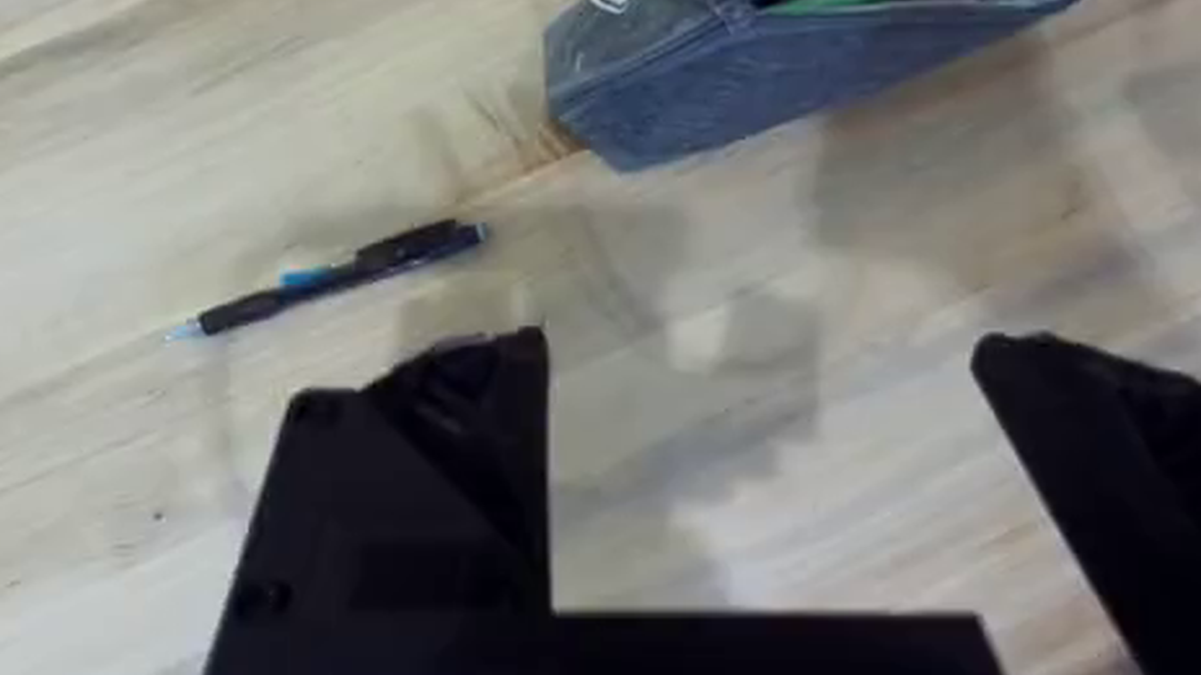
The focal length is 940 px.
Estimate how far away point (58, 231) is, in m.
0.416
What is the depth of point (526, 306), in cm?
43.2
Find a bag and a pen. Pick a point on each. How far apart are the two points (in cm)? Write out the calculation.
Bag: pixel (689, 65), depth ≈ 35.9 cm
Pen: pixel (441, 239), depth ≈ 42.0 cm
Offset in the image plane ≈ 12.0 cm
Depth offset = 42.0 - 35.9 = 6.1 cm
Total distance = sqrt(offset in the image plane^2 + depth offset^2) = sqrt(12.0^2 + 6.1^2) = 13.5 cm
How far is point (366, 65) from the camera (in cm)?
42.7
